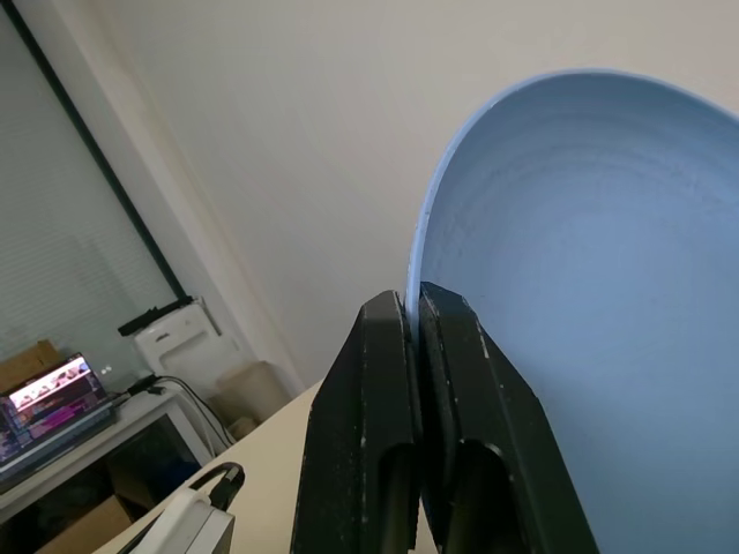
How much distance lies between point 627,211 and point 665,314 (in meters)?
0.036

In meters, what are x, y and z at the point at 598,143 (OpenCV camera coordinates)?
(0.077, -0.044, 0.148)

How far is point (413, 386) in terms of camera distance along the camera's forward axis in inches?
2.69

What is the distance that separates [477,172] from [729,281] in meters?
0.099

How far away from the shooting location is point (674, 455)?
11.8cm

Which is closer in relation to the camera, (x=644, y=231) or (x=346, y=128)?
(x=644, y=231)

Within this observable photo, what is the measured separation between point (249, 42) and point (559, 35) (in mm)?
612

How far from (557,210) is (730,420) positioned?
74 mm

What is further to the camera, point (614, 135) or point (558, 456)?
point (614, 135)

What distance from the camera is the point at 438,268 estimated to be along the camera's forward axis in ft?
0.374

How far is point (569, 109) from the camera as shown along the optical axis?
14.0cm

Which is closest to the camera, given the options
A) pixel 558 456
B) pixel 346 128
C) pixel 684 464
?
pixel 558 456

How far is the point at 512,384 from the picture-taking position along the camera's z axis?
6.6 centimetres

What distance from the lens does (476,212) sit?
4.91 inches

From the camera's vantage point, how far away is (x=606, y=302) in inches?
5.37

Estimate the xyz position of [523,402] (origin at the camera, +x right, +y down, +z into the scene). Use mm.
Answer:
(23, 18, 65)

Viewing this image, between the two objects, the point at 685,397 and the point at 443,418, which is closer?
the point at 443,418

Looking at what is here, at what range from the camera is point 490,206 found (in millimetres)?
128

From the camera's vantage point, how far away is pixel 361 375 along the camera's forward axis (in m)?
0.068

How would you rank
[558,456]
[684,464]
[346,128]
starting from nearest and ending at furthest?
1. [558,456]
2. [684,464]
3. [346,128]

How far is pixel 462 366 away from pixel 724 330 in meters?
0.121

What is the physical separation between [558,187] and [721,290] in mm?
66

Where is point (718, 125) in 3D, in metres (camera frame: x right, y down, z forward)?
(0.120, -0.052, 0.152)
